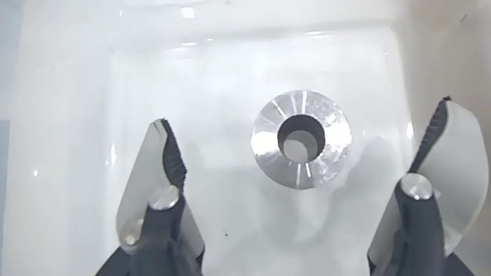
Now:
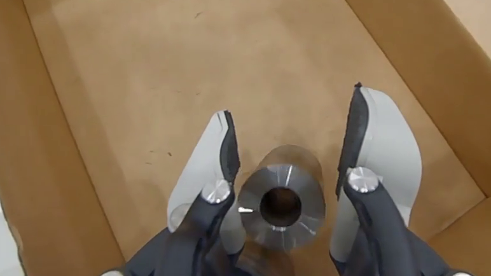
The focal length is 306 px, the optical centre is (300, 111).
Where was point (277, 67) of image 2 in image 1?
out of view
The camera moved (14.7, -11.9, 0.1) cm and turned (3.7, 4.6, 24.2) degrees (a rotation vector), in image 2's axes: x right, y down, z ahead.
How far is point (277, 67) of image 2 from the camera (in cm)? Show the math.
In image 1: out of view, so can't triangulate
Depth by eye: about 19.7 cm
